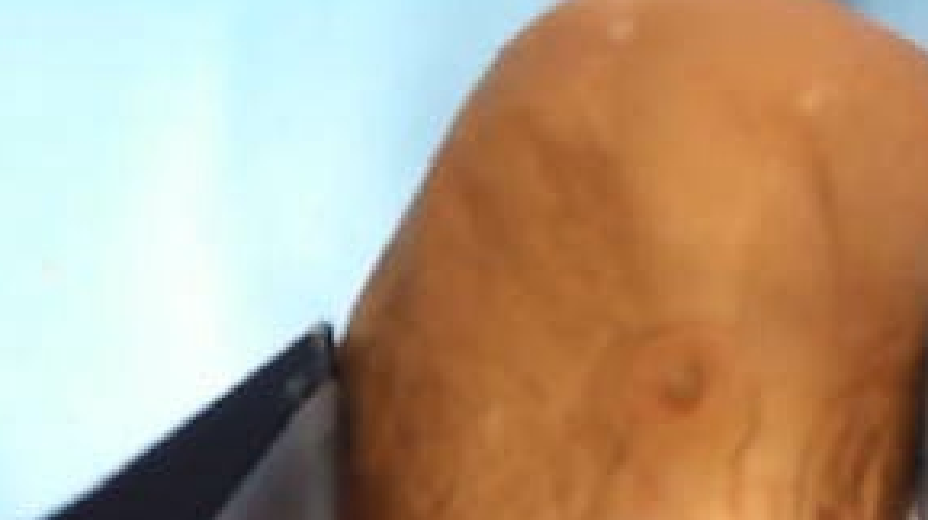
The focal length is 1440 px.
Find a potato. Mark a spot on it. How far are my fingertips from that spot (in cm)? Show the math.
Where the fingertips would meet: pixel (631, 364), depth ≈ 13.4 cm
Potato: pixel (640, 332), depth ≈ 11.3 cm
Forward = object depth - fingertip depth = 11.3 - 13.4 = -2.1 cm
Right of the fingertips ≈ 0.1 cm
Down from the fingertips ≈ -0.7 cm
Distance = sqrt(forward^2 + right^2 + down^2) = sqrt((-2.1)^2 + 0.1^2 + (-0.7)^2) = 2.2 cm
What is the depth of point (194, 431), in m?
0.106
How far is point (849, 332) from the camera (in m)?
0.117
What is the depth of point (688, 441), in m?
0.112
